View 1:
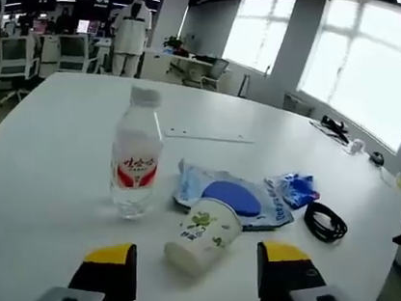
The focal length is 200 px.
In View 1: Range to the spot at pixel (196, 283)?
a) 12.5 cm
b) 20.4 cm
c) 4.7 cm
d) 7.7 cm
b
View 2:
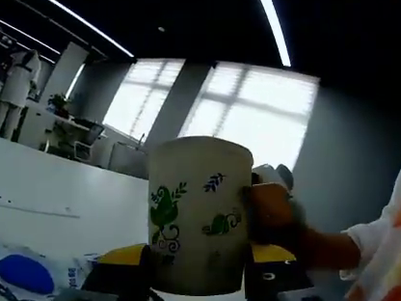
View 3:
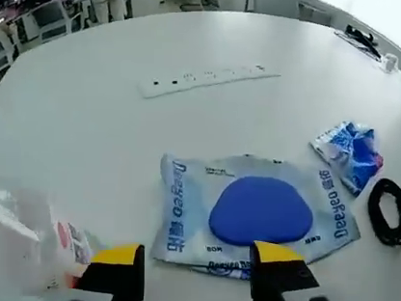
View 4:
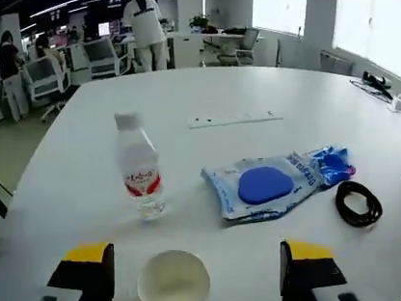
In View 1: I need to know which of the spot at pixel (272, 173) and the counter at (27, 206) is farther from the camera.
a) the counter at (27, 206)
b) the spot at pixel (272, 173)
b
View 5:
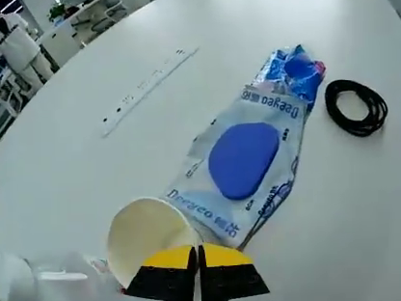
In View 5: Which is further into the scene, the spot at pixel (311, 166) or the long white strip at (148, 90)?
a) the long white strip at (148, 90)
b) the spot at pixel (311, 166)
a
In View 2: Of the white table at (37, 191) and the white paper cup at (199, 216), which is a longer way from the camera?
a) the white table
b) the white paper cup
a
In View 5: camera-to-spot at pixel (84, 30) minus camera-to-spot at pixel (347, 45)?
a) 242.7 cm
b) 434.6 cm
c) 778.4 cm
a
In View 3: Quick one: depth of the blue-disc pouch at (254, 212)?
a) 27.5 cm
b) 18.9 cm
b
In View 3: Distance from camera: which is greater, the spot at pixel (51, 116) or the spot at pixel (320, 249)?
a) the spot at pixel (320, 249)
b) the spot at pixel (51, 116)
b
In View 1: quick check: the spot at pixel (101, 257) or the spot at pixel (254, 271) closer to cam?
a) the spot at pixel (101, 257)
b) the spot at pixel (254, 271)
a
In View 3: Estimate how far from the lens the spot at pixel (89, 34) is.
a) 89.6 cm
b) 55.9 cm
b
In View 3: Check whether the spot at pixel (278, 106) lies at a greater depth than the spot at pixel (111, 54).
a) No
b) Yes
a
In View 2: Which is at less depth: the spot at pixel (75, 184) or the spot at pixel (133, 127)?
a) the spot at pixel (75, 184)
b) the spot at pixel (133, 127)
a
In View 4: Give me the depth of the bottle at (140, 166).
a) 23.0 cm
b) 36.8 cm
a
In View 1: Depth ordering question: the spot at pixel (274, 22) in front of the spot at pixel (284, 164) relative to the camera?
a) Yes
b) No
b
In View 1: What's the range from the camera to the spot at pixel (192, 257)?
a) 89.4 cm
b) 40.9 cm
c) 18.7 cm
c
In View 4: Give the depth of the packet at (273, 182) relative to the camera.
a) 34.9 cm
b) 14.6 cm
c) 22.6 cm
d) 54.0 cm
a
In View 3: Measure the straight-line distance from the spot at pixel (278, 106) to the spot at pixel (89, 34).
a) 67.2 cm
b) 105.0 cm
a
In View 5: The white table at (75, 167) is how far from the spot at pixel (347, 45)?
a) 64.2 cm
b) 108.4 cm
a
